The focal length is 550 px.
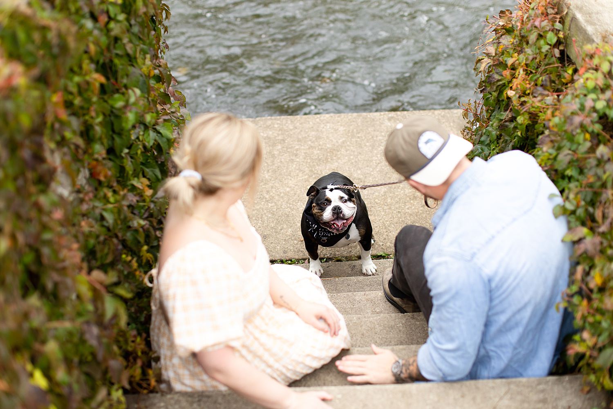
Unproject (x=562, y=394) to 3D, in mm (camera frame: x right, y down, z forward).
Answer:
(996, 738, 2152)

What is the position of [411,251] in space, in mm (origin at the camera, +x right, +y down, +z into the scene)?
(572, 254, 3004)

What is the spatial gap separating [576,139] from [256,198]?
11.0ft

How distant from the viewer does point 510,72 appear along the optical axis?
3266mm

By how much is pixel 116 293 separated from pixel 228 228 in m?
0.54

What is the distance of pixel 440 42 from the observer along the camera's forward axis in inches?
332

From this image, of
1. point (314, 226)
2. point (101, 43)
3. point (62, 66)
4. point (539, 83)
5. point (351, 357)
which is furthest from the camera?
point (314, 226)

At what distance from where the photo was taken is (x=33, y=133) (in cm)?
149

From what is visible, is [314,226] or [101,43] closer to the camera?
[101,43]

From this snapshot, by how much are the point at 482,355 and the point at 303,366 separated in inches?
30.9

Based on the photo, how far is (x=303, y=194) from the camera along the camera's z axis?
5.12m

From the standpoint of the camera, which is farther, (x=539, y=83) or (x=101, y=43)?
(x=539, y=83)

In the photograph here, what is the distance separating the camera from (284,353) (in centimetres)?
246

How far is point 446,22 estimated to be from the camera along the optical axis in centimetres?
873

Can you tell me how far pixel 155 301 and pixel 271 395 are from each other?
68cm

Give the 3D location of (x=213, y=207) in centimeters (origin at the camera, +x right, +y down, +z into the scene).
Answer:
(-37, 1, 219)

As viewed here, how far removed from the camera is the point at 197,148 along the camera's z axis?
2066mm

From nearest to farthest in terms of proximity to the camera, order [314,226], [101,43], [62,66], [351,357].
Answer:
1. [62,66]
2. [101,43]
3. [351,357]
4. [314,226]

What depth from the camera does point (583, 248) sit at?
6.64 feet

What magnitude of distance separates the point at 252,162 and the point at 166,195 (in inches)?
22.9

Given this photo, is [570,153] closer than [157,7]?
Yes

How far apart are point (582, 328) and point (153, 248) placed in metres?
1.94

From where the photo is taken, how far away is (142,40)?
268cm
